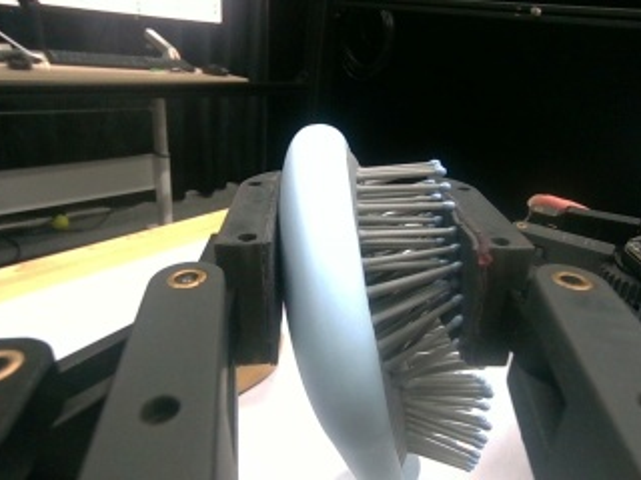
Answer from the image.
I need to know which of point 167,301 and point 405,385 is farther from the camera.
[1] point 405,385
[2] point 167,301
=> 1
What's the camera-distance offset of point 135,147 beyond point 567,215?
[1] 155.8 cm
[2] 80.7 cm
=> 1
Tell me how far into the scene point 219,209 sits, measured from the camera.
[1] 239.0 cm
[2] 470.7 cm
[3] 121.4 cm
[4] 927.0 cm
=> 1
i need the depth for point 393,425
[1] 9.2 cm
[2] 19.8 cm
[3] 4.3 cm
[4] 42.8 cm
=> 1
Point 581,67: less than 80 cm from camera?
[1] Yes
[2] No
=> 2
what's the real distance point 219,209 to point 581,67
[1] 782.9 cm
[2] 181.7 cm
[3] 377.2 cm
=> 2
